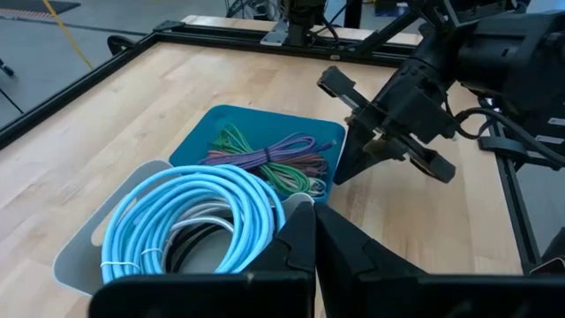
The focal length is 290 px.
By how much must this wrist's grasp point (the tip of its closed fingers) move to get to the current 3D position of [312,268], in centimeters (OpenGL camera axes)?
(-0.4, -0.4, 4.9)

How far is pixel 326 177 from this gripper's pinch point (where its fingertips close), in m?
0.24

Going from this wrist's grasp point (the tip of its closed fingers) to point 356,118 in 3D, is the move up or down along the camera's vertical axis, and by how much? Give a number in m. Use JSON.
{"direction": "up", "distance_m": 0.064}

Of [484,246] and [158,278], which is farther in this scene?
[484,246]

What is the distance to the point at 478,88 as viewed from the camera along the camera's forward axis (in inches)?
9.93

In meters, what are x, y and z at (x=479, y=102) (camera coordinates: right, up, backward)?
(0.319, 0.097, -0.464)

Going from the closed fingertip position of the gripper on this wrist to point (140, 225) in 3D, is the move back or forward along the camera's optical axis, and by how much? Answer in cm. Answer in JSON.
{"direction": "forward", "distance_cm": 13.6}

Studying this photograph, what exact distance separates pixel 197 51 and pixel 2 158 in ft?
1.38

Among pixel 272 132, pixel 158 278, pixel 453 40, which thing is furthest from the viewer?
pixel 272 132

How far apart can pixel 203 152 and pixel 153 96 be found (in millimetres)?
268

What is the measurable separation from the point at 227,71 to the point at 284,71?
0.397ft

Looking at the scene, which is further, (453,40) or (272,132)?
(272,132)

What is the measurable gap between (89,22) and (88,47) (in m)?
0.71

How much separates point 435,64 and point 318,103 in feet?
0.82

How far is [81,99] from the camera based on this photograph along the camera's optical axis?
551 mm

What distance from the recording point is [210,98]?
53.6 centimetres

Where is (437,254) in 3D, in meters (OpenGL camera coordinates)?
(0.164, -0.099, -0.304)

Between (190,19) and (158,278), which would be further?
(190,19)

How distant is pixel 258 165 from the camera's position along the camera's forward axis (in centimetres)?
34.4

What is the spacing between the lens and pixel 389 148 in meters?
0.30

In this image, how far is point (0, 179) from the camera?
40.8 cm

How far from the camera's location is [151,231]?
0.25 metres

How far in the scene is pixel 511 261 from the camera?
0.969 ft

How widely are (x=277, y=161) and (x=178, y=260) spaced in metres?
0.15

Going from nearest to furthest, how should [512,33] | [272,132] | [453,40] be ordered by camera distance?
1. [512,33]
2. [453,40]
3. [272,132]

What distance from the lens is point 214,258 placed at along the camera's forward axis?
31.2cm

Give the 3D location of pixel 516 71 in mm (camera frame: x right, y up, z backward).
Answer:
(180, 71, -221)
